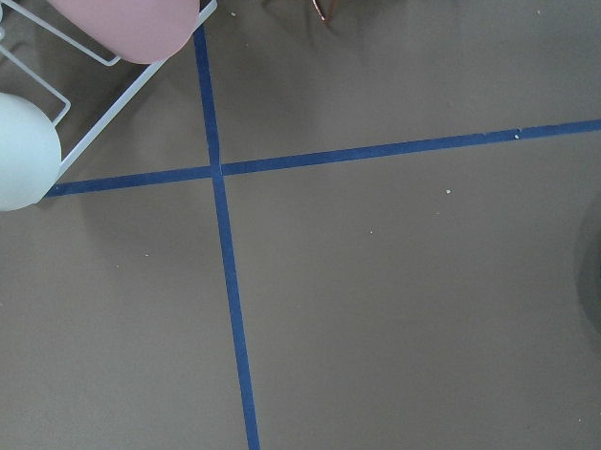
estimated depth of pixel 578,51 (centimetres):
39.6
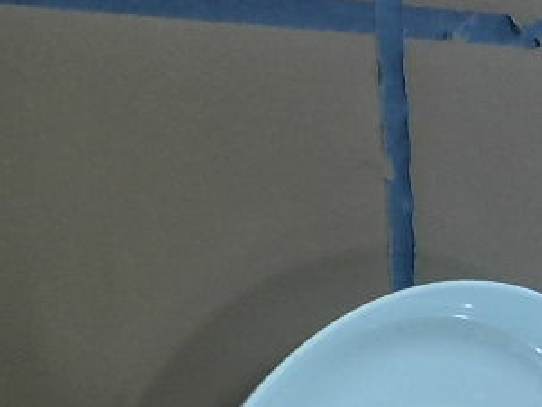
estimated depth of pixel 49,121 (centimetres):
20.8
